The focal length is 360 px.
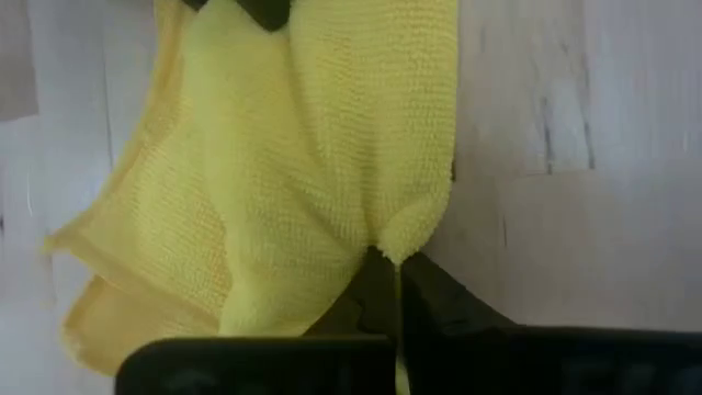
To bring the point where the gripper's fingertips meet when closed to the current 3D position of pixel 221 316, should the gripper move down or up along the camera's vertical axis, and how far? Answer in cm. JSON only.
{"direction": "down", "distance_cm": 2.3}

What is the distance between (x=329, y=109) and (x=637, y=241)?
0.299 feet

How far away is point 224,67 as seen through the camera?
0.385 ft

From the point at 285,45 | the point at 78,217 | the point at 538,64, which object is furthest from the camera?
the point at 78,217

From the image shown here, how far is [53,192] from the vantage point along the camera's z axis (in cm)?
15.3

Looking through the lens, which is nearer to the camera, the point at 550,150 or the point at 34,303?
the point at 550,150

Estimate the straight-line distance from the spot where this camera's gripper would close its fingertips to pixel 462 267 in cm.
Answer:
2.2

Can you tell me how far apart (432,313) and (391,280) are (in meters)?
0.019

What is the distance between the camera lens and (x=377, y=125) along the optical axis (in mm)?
108

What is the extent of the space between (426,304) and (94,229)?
131mm

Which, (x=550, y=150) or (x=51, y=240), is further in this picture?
(x=51, y=240)

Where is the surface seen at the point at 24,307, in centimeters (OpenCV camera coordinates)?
(-15.1, 5.0, 16.3)

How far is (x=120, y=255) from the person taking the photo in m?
0.133

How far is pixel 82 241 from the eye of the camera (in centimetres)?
13.7

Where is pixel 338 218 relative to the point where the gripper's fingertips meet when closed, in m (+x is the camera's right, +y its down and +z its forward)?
(-0.015, -0.013, 0.002)

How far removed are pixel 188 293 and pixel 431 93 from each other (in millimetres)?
107

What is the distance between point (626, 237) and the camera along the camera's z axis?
0.090 m

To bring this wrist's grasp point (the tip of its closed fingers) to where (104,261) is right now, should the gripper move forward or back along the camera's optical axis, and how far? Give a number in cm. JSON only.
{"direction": "forward", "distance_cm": 2.5}

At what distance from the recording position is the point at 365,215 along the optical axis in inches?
4.36

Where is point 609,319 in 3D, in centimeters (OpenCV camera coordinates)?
(6.7, 3.1, 9.2)

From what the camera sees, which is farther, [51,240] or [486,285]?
[51,240]

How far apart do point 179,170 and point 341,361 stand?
111 millimetres

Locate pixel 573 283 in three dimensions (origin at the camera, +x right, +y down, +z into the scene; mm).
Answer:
(59, 22, 94)

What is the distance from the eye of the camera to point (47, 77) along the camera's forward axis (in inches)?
5.91

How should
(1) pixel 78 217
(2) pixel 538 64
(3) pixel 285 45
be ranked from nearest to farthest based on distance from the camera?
(2) pixel 538 64 < (3) pixel 285 45 < (1) pixel 78 217

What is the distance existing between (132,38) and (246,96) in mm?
60

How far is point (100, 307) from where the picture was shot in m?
0.139
